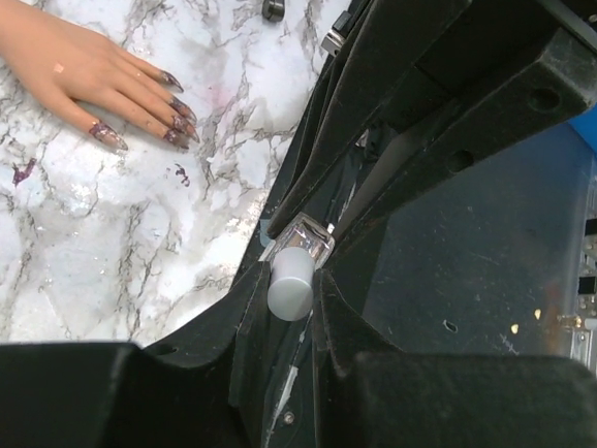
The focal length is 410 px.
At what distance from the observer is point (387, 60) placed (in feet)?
0.40

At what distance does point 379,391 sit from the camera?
0.03 metres

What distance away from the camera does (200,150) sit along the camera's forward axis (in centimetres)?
42.3

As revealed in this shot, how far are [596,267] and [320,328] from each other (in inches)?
31.10

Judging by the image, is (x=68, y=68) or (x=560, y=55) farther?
(x=68, y=68)

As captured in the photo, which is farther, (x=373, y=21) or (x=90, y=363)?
(x=373, y=21)

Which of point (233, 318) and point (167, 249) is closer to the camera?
point (233, 318)

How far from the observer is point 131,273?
0.37 meters

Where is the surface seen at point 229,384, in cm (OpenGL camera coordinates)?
(-1.1, -2.6, -6.5)

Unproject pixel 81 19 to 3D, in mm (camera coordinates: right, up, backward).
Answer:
(-212, 200, -396)

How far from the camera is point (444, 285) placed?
1.739 ft

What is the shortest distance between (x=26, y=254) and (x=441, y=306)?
1.508 feet

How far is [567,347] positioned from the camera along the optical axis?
61.5 centimetres

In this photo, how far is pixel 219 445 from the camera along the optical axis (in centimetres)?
6.8

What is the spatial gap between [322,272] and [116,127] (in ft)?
1.10

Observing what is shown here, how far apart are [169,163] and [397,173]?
310 millimetres

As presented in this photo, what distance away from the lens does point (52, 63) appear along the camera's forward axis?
0.34 meters

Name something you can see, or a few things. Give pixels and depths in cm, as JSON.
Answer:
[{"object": "white cap", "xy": [290, 283], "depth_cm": 12.7}, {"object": "bolt", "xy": [273, 5], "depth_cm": 46.8}, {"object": "dark purple nails", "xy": [183, 109], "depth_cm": 41.1}, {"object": "bottle", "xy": [302, 241], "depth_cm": 16.5}]
